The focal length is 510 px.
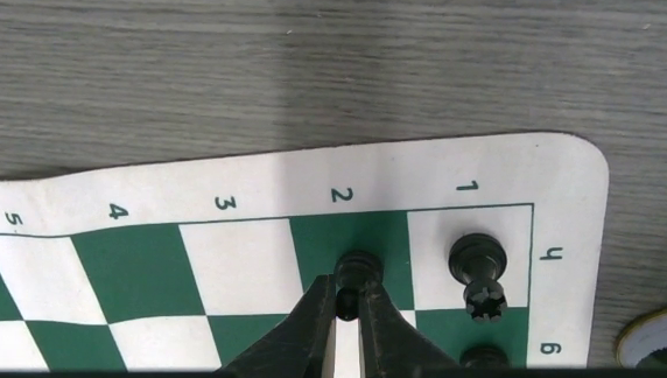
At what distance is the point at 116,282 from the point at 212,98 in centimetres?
7.8

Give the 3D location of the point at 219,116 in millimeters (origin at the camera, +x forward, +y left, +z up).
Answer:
(150, 33, 21)

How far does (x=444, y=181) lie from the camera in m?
0.148

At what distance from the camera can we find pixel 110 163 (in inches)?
6.35

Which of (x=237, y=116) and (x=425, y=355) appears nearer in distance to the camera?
(x=425, y=355)

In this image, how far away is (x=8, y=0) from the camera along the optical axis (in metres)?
0.146

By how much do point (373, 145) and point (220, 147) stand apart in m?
0.046

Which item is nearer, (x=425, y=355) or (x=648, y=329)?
(x=425, y=355)

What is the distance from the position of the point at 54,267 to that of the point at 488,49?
0.160m

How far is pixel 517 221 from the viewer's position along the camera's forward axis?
150 millimetres

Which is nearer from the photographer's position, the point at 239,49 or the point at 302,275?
the point at 239,49

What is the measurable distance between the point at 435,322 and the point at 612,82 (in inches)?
3.57

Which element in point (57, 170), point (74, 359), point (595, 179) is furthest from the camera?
point (74, 359)

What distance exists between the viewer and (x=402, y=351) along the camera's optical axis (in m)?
0.085

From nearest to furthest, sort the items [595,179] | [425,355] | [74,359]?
1. [425,355]
2. [595,179]
3. [74,359]

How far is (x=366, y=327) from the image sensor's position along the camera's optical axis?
0.098 m

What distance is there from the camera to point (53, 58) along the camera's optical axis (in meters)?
0.150

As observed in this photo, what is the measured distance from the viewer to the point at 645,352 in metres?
0.147

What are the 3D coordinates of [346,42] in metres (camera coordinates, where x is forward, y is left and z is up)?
(0.137, -0.004, 0.039)

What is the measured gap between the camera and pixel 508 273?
6.17 inches

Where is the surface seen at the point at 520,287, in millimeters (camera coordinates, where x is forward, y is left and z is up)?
(158, -60, -32)

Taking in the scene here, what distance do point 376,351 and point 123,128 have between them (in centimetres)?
11.0

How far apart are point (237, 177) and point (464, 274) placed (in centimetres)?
7.5
